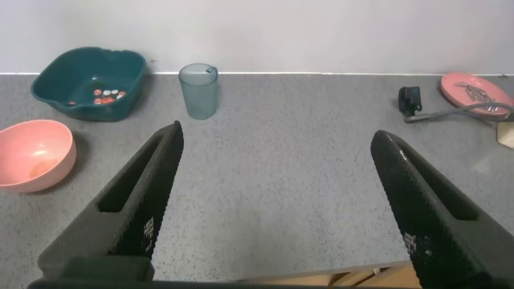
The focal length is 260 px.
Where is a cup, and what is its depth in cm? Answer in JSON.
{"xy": [197, 91], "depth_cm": 55.9}
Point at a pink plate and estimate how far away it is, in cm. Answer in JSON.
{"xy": [474, 88], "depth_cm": 80.5}
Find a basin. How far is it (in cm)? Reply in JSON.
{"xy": [56, 76], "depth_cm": 59.7}
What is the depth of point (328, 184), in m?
0.551
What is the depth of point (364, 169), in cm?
58.3
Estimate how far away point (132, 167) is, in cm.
9.1
